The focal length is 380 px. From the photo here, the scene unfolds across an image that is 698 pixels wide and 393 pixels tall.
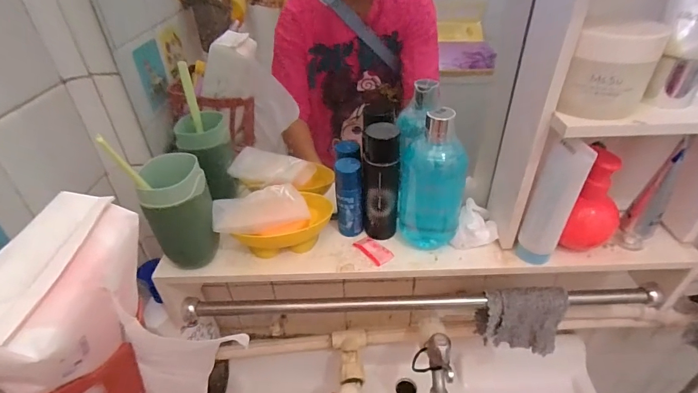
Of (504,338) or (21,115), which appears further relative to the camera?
(504,338)

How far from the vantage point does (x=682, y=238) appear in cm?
43.9

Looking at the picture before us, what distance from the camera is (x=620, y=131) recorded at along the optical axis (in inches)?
12.61

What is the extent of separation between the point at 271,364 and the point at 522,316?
0.42 meters

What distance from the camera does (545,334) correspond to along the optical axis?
48.8 centimetres

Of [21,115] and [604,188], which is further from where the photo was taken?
[604,188]

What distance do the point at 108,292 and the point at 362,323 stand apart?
477 mm

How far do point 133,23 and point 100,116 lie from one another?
185mm

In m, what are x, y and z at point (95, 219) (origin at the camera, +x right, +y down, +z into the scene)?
(-0.155, 0.014, 0.232)

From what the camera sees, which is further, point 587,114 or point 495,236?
point 495,236

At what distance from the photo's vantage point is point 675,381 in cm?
75.7

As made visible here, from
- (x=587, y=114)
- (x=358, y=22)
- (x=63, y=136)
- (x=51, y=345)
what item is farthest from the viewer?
(x=358, y=22)

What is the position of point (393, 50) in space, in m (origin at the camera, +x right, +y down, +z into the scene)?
(0.107, -0.350, 0.909)

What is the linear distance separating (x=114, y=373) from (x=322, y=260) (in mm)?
229

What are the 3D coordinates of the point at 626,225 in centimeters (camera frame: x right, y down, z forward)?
(31.3, 3.2, 42.6)

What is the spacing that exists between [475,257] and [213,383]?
0.58 meters

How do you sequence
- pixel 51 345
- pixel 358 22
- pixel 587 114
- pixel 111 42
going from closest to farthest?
pixel 51 345 → pixel 587 114 → pixel 111 42 → pixel 358 22

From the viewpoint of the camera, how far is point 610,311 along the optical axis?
1.863 feet

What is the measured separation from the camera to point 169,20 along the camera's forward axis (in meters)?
0.63

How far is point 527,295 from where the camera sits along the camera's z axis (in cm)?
47.1

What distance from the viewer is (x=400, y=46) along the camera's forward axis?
0.90 meters

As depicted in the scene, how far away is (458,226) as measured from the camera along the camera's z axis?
435mm

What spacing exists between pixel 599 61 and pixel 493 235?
0.681 ft
